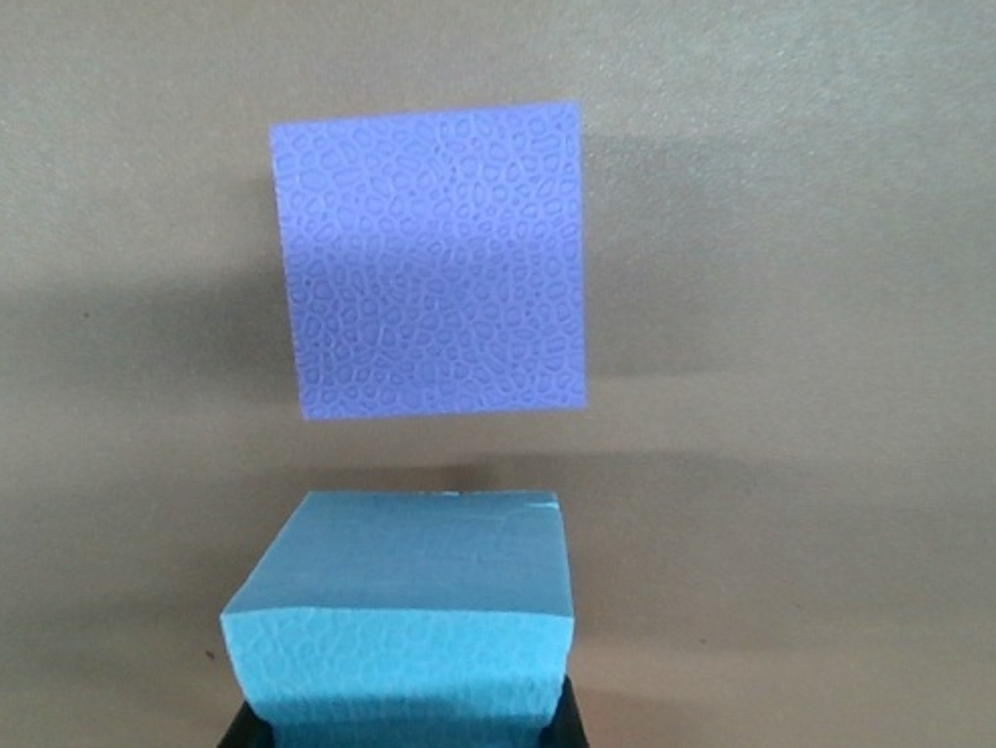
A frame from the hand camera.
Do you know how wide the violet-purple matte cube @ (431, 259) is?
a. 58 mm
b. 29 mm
a.
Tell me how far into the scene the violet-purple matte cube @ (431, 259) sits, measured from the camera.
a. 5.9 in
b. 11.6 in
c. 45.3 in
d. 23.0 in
a.
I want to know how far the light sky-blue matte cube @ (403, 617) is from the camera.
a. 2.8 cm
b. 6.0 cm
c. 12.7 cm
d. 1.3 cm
c.
